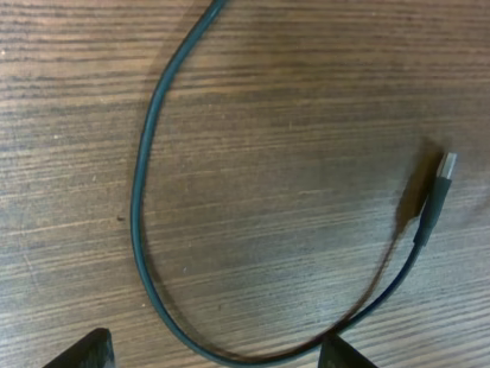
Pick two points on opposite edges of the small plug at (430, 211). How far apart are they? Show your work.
True size ≈ 4.9 cm
Opposite edges: (419, 244), (452, 153)
Size in pixels = √((452 - 419)² + (244 - 153)²) = 97 px
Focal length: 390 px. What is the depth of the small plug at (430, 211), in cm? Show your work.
Distance = focal length × true size / size in pixels = 390 × 4.9 / 97 = 19.7 cm
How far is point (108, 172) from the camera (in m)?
0.153
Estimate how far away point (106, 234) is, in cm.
16.0
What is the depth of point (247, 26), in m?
0.151
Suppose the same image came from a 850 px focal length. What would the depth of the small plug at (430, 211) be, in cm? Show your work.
Distance = focal length × true size / size in pixels = 850 × 4.9 / 97 = 42.9 cm
